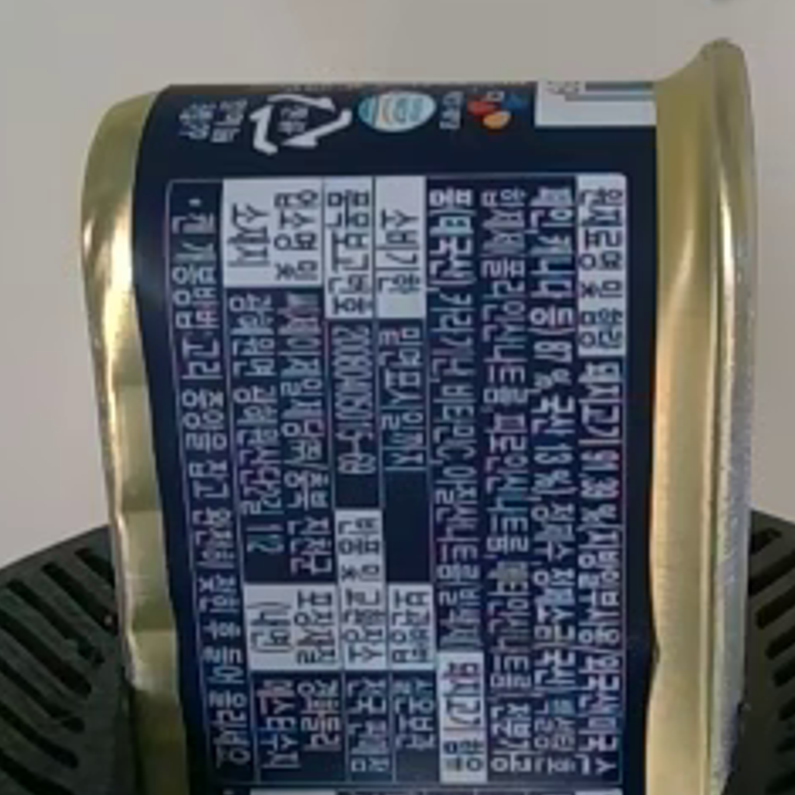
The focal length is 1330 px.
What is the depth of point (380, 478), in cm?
9.5
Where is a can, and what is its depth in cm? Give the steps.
Position in the image: (424, 333)
Edge pixels: (119, 614), (739, 564)
Size in pixels = √((739 − 119)² + (614 − 564)²) = 622 px
Actual size ≈ 4.6 cm
Depth = focal length × actual size / size in pixels = 1330 × 4.6 / 622 = 9.8 cm
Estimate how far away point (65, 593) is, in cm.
11.0
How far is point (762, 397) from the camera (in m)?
0.24
